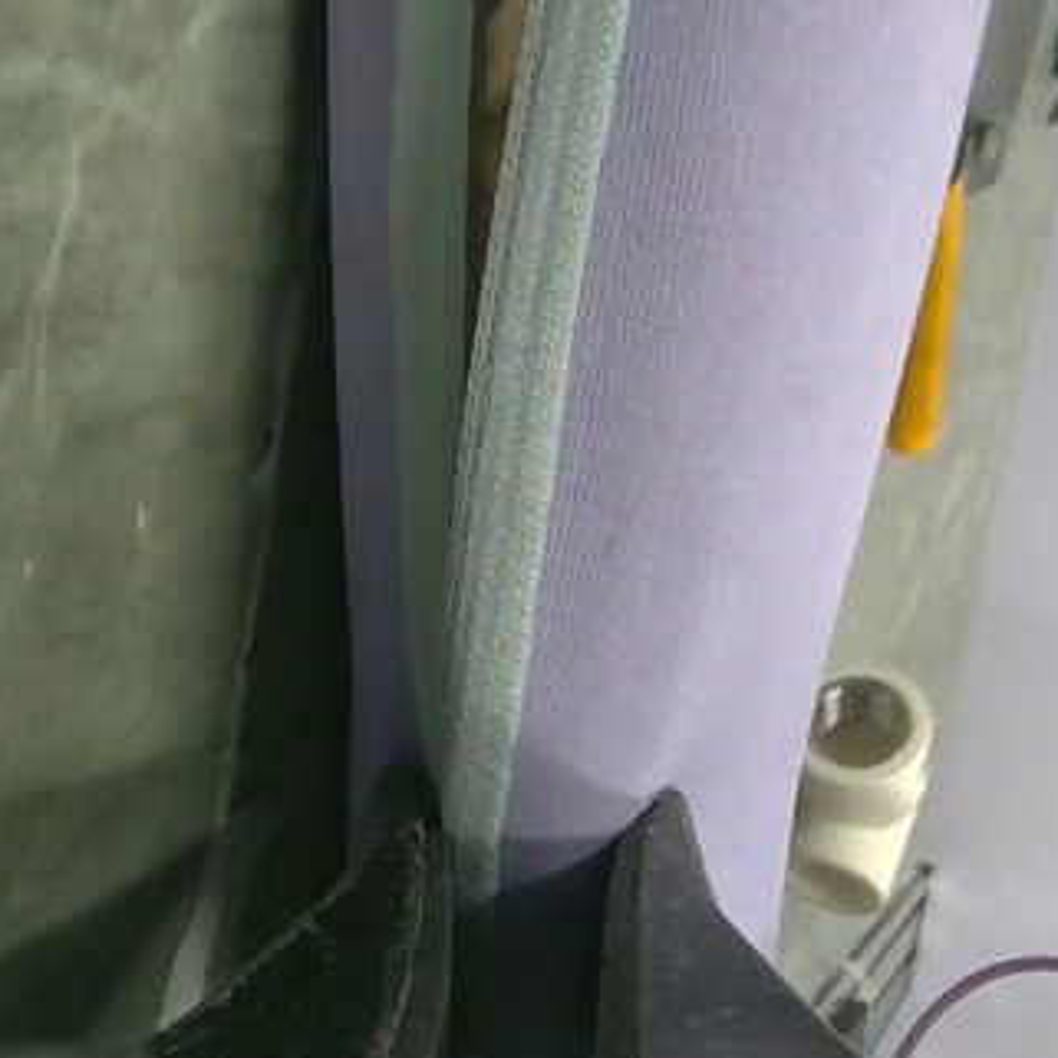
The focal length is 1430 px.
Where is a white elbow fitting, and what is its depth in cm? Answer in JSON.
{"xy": [865, 763], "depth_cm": 36.9}
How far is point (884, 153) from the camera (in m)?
0.130
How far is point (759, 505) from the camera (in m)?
0.134
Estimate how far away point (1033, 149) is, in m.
0.576
